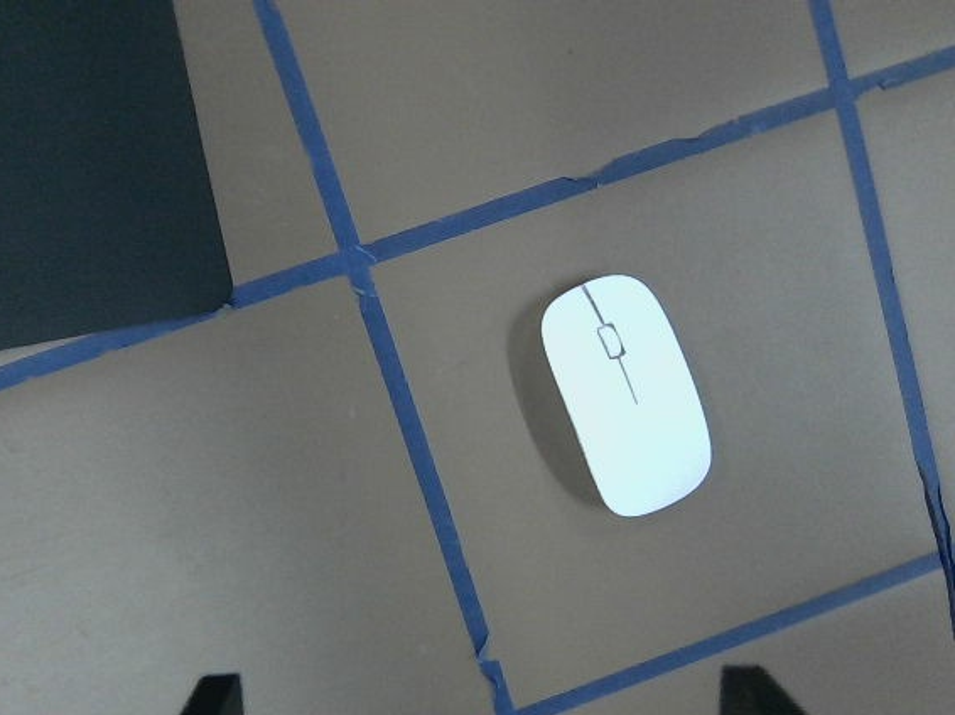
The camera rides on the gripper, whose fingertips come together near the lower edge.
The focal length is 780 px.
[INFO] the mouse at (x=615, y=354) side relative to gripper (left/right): right
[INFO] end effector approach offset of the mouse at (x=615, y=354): 193 millimetres
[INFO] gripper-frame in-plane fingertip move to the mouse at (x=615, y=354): 74 millimetres right, then 59 millimetres up
